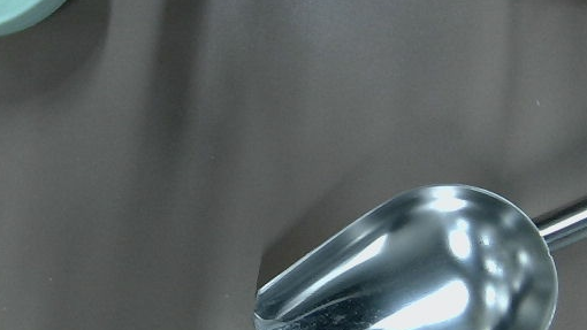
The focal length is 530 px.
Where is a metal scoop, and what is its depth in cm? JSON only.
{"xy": [431, 296], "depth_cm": 27.0}
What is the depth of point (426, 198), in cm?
25.8
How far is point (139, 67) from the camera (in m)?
0.297
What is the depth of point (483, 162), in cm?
29.2
